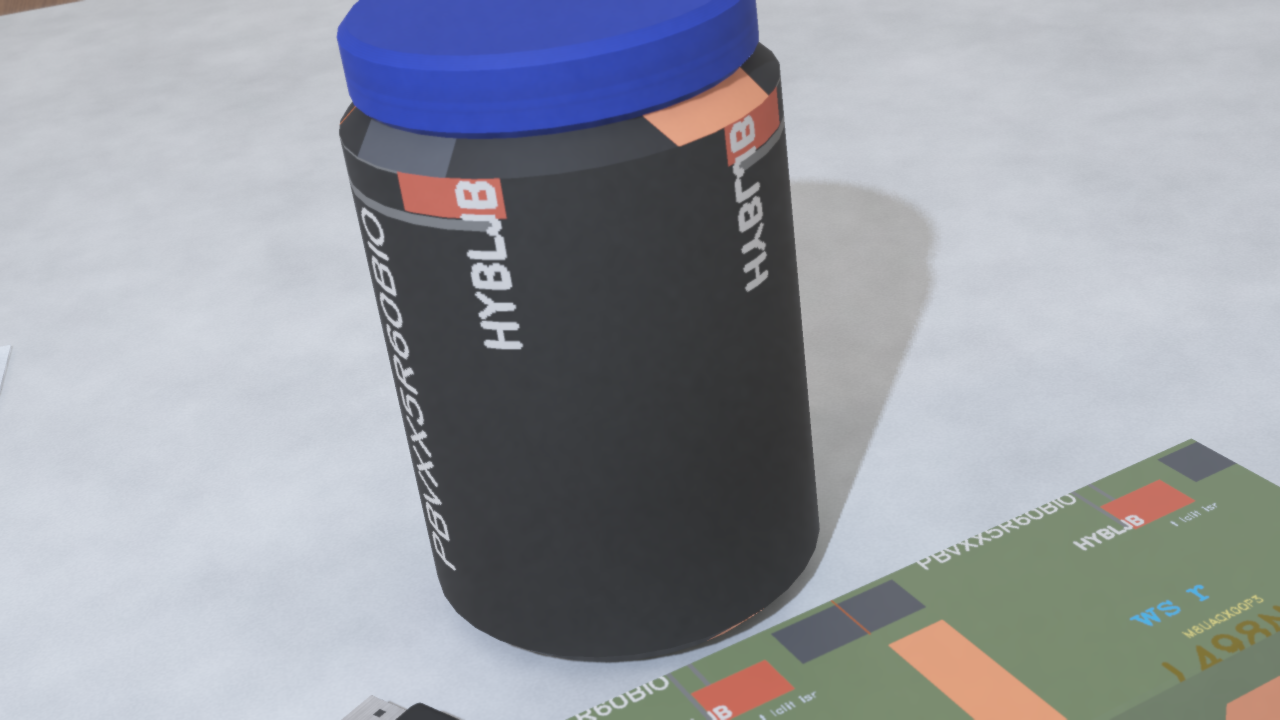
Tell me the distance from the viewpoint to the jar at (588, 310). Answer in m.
0.288 metres
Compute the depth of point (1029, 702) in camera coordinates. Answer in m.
0.254 metres
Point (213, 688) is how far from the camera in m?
0.341 metres
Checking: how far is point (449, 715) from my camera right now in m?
0.310 metres
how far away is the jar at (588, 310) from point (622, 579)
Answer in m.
0.058 metres
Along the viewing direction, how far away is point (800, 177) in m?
0.542 metres
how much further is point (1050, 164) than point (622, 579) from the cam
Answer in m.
0.211 metres
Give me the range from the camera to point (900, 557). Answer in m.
0.351 metres
